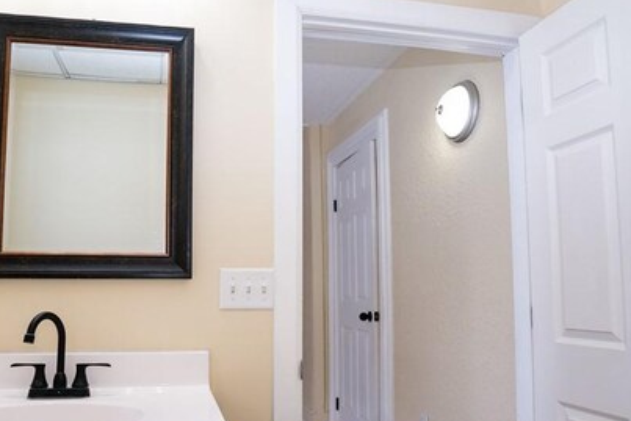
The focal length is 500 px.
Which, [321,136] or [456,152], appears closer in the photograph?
[456,152]

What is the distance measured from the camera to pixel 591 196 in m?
1.49

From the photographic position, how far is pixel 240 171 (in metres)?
1.47

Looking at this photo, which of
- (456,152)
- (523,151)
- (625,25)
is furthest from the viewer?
(456,152)

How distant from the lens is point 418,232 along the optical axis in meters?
2.71

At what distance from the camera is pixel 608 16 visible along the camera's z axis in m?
1.49

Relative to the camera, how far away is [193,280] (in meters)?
1.38

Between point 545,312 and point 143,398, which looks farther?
point 545,312

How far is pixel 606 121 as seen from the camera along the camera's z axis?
57.3 inches

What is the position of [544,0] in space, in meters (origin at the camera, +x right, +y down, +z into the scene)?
(0.77, -0.71, 1.86)

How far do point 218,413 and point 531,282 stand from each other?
1.16 m

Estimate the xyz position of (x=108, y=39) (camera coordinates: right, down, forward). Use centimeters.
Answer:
(-59, -48, 141)

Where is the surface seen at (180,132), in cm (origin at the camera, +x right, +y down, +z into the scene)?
(-39, -22, 141)

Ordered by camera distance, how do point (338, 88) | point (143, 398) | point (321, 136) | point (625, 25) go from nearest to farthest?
point (143, 398)
point (625, 25)
point (338, 88)
point (321, 136)

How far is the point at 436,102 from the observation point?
2.60 meters

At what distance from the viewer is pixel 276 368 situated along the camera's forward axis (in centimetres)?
140

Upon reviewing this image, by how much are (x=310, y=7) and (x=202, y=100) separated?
0.45 meters

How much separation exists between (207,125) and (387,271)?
6.02 ft

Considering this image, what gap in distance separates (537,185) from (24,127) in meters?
1.57

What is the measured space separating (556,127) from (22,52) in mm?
1584

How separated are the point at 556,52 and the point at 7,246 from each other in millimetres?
1713

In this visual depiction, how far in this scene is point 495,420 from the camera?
6.55 feet

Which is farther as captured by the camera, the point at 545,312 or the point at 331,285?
the point at 331,285
